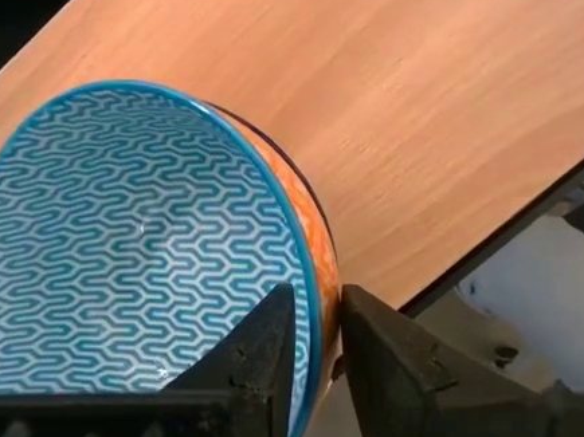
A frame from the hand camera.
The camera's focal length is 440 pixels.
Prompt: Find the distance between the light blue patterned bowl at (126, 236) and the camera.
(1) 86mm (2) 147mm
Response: (2)

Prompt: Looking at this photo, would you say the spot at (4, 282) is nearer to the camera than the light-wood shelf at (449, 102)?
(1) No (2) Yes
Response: (2)

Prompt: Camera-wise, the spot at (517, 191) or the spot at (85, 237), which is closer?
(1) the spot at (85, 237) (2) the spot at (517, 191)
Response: (1)

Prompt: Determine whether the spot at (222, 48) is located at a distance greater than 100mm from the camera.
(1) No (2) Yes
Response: (2)

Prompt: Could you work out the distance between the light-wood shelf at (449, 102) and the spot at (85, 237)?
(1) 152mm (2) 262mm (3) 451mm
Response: (1)

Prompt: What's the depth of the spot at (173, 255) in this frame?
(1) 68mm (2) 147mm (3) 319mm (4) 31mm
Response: (2)

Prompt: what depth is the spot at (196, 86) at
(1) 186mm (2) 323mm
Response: (1)

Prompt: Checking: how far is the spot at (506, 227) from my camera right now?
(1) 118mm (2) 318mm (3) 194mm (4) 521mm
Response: (3)

